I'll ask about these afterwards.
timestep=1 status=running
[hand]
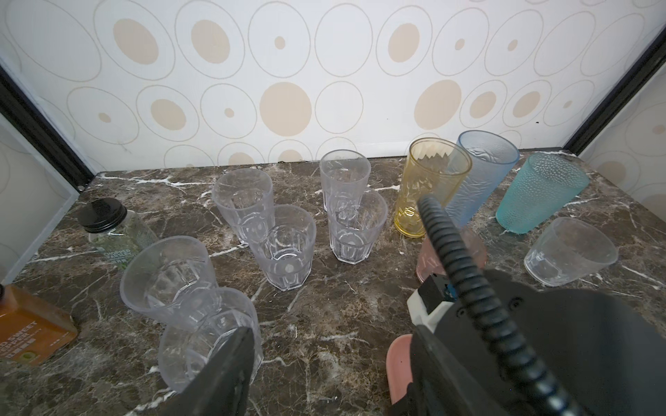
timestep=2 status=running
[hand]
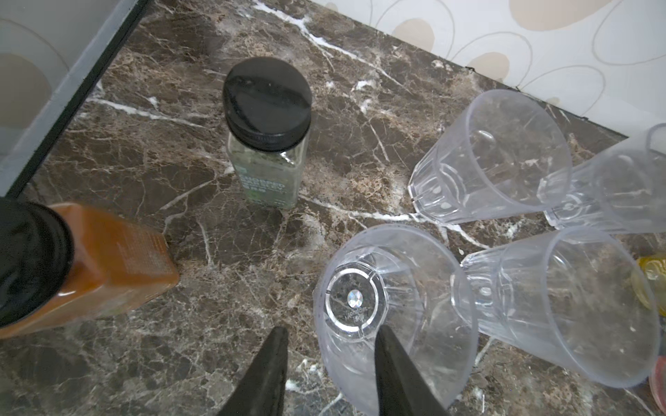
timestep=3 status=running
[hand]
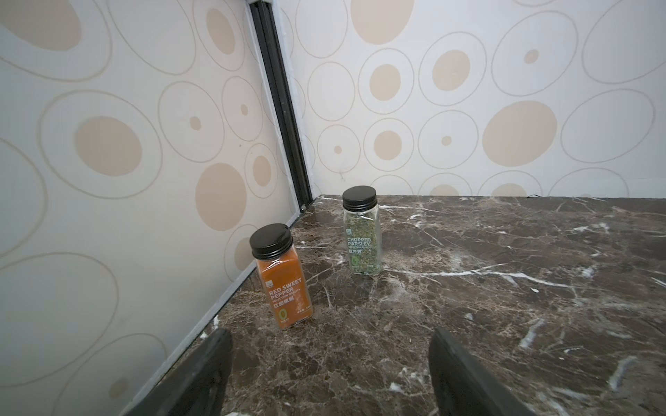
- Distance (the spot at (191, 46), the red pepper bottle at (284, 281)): 13.3 in
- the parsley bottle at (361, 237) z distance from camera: 11.4 in
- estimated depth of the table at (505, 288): 10.4 in
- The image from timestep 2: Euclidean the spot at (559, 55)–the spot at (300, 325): 16.5 in
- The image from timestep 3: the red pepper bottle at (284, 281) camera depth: 9.4 in
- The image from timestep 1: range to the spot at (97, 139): 18.1 in
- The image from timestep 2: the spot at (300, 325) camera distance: 7.3 in
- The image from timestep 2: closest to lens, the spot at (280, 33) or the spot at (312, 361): The spot at (312, 361)
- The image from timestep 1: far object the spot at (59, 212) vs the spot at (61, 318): The spot at (59, 212)
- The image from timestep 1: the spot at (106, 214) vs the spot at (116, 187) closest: The spot at (106, 214)
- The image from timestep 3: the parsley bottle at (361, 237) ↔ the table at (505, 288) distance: 6.6 in
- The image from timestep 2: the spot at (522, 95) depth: 6.7 in
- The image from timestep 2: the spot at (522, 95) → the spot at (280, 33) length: 9.2 in
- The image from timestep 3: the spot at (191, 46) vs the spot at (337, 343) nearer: The spot at (337, 343)
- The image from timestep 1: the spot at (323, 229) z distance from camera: 16.0 in
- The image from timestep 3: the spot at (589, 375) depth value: 7.2 in
